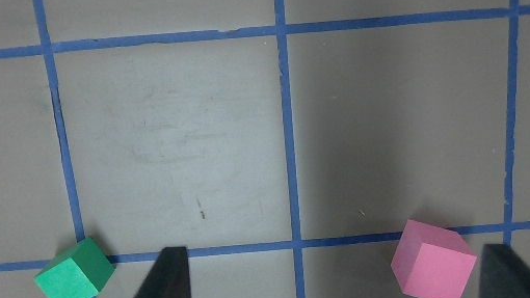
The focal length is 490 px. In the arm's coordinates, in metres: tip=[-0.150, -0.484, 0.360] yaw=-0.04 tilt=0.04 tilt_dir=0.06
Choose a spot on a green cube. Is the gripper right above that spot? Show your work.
Green cube: pixel (79, 272)
Going straight down, the gripper lands at: (303, 104)
Offset right in the image ~ -0.231 m
Offset up in the image ~ -0.161 m
Image right, in the arm's axes = (cos(yaw), sin(yaw)) = (cos(-0.04), sin(-0.04)) = (0.999, -0.040)
Image up, in the arm's axes = (-sin(yaw), cos(yaw)) = (0.040, 0.999)
Move = offset right * image right + offset up * image up = -0.231 * (0.999, -0.040) + (-0.161) * (0.040, 0.999) = (-0.237, -0.152) m
New position = tip + move = (-0.150, -0.484) + (-0.237, -0.152) = (-0.387, -0.636) m
Length of the move = sqrt((-0.237)**2 + (-0.152)**2) = 0.282 m
Lined up (within 0.02 m)? 0.282 >= 0.02, so no
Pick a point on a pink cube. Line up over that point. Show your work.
Pink cube: pixel (432, 263)
Going straight down, the gripper lands at: (303, 104)
Offset right in the image ~ 0.126 m
Offset up in the image ~ -0.155 m
Image right, in the arm's axes = (cos(yaw), sin(yaw)) = (cos(-0.04), sin(-0.04)) = (0.999, -0.040)
Image up, in the arm's axes = (-sin(yaw), cos(yaw)) = (0.040, 0.999)
Move = offset right * image right + offset up * image up = 0.126 * (0.999, -0.040) + (-0.155) * (0.040, 0.999) = (0.120, -0.160) m
New position = tip + move = (-0.150, -0.484) + (0.120, -0.160) = (-0.030, -0.644) m
Length of the move = sqrt(0.120**2 + (-0.160)**2) = 0.200 m
Lined up before the move (within 0.02 m)? 0.200 >= 0.02, so no
